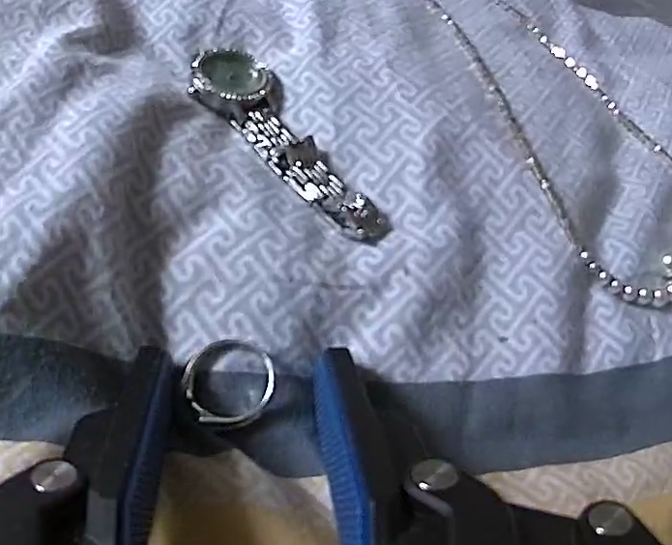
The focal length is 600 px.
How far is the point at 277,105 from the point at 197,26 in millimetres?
40

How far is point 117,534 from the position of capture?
0.228 feet

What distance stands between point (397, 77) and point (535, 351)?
0.089 metres

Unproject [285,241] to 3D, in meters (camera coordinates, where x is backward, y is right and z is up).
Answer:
(-0.131, -0.011, 0.007)

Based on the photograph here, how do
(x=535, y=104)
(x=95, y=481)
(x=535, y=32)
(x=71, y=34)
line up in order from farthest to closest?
(x=535, y=32)
(x=535, y=104)
(x=71, y=34)
(x=95, y=481)

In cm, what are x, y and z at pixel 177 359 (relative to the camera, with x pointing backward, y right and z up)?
(-10.8, -2.9, -1.7)

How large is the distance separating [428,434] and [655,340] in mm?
74

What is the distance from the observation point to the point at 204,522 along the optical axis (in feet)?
0.300

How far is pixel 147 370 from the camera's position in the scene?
0.098 metres

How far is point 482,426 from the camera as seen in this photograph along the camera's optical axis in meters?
0.120

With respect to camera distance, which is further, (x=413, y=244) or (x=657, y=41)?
(x=657, y=41)

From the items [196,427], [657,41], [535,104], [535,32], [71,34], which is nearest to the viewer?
[196,427]

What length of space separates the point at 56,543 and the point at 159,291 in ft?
0.187

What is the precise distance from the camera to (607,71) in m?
0.214

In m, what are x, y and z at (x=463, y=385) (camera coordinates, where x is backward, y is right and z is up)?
(-0.124, 0.028, -0.024)

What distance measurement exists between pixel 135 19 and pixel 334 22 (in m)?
0.063

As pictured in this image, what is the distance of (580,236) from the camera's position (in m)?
0.155

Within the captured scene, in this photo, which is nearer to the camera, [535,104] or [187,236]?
[187,236]

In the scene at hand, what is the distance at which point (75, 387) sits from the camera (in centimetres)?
9.4

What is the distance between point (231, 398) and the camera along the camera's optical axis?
4.21 inches

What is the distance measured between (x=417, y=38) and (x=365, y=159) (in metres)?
0.063

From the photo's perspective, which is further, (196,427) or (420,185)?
(420,185)

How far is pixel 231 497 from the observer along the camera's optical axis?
0.313 ft
